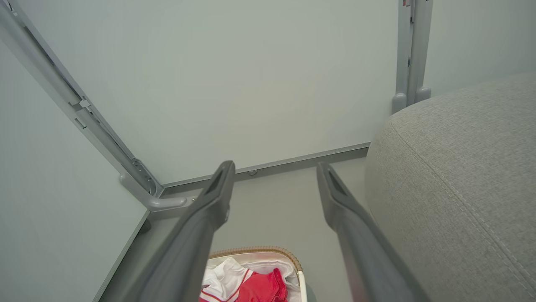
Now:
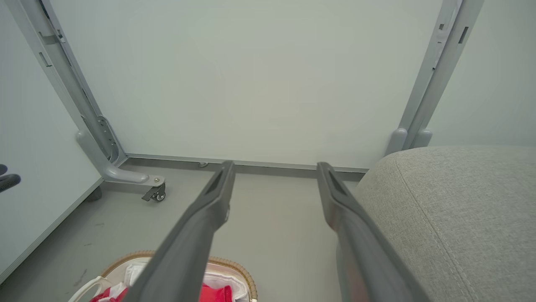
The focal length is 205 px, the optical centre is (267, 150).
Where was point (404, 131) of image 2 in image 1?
[403, 94]
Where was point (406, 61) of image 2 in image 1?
[382, 31]
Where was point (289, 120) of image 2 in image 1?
[294, 115]
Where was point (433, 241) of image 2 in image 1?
[431, 178]
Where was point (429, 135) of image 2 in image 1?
[428, 91]
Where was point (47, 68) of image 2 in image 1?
[83, 129]
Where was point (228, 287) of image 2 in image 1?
[276, 269]
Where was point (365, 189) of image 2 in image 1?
[372, 153]
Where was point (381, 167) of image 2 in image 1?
[381, 131]
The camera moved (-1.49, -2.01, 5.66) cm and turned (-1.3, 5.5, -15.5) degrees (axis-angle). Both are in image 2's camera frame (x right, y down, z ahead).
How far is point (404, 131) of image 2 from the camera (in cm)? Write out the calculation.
In image 1: (403, 94)
Lens distortion: small
Corrected for the turn = (403, 94) rotated by (1.3, -5.5, 15.5) degrees = (387, 126)
Parallax in x = 387 − 404 = -17 px
Pixels from centre = 387 − 267 = 120 px
Depth = (focal length × move right − pixels from centre × move ahead) ÷ parallax = (205 × (-1.49) − 120 × 5.66) ÷ (-17) = (-305.45 − 679.2) ÷ (-17) = -984.65 ÷ (-17) = 57.9 cm
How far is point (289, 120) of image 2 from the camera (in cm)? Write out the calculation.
In image 1: (294, 115)
Lens distortion: small
Corrected for the turn = (294, 115) rotated by (1.3, -5.5, 15.5) degrees = (283, 116)
Parallax in x = 283 − 289 = -6 px, too small to triangulate
Depth ≈ 61.4 cm
